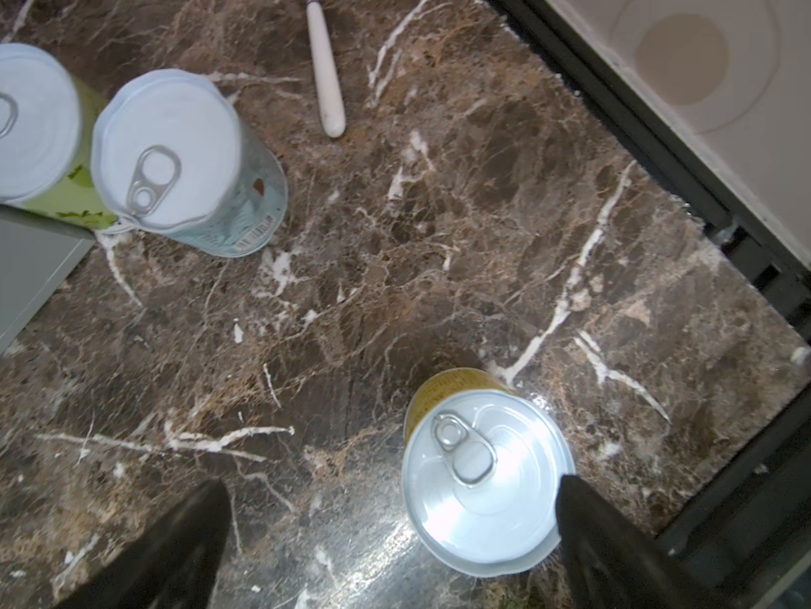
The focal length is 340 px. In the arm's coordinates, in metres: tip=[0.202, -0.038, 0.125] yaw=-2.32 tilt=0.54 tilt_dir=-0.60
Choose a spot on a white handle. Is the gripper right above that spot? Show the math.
White handle: pixel (327, 69)
Going straight down, the gripper lands at: (406, 401)
Error right in the picture ~ -0.047 m
Error up in the picture ~ 0.193 m
Picture right, in the arm's axes = (cos(yaw), sin(yaw)) = (cos(-2.32), sin(-2.32)) = (-0.681, -0.732)
Picture up, in the arm's axes = (-sin(yaw), cos(yaw)) = (0.732, -0.681)
Move = error right * picture right + error up * picture up = -0.047 * (-0.681, -0.732) + 0.193 * (0.732, -0.681) = (0.173, -0.097) m
Goal = tip + move = (0.202, -0.038) + (0.173, -0.097) = (0.375, -0.135) m
Length of the move = sqrt(0.173**2 + (-0.097)**2) = 0.198 m
Lined up (within 0.02 m)? 0.198 >= 0.02, so no
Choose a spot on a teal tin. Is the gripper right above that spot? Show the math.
Teal tin: pixel (185, 164)
Going straight down, the gripper lands at: (406, 401)
Error right in the picture ~ -0.101 m
Error up in the picture ~ 0.116 m
Picture right, in the arm's axes = (cos(yaw), sin(yaw)) = (cos(-2.32), sin(-2.32)) = (-0.681, -0.732)
Picture up, in the arm's axes = (-sin(yaw), cos(yaw)) = (0.732, -0.681)
Move = error right * picture right + error up * picture up = -0.101 * (-0.681, -0.732) + 0.116 * (0.732, -0.681) = (0.154, -0.005) m
Goal = tip + move = (0.202, -0.038) + (0.154, -0.005) = (0.356, -0.043) m
Length of the move = sqrt(0.154**2 + (-0.005)**2) = 0.154 m
Lined up (within 0.02 m)? 0.154 >= 0.02, so no
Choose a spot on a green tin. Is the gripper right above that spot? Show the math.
Green tin: pixel (11, 126)
Going straight down, the gripper lands at: (406, 401)
Error right in the picture ~ -0.192 m
Error up in the picture ~ 0.137 m
Picture right, in the arm's axes = (cos(yaw), sin(yaw)) = (cos(-2.32), sin(-2.32)) = (-0.681, -0.732)
Picture up, in the arm's axes = (-sin(yaw), cos(yaw)) = (0.732, -0.681)
Move = error right * picture right + error up * picture up = -0.192 * (-0.681, -0.732) + 0.137 * (0.732, -0.681) = (0.231, 0.047) m
Goal = tip + move = (0.202, -0.038) + (0.231, 0.047) = (0.433, 0.009) m
Length of the move = sqrt(0.231**2 + 0.047**2) = 0.236 m
Lined up (within 0.02 m)? 0.236 >= 0.02, so no
